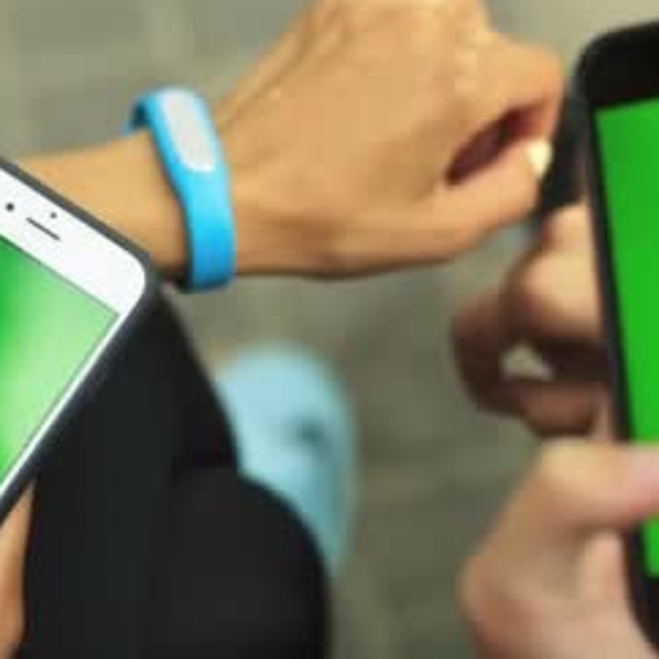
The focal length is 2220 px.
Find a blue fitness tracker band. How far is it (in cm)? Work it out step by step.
Location: (194, 181)
Opposite edges: (170, 88), (221, 284)
Apparent span = sqrt((221 - 170)^2 + (284 - 88)^2) = 203 px
Actual span ≈ 5.3 cm
Depth = focal length * actual span / apparent span = 2220 * 5.3 / 203 = 58.0 cm
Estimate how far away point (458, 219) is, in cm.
58.2
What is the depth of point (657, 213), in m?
0.46
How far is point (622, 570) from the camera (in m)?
0.46
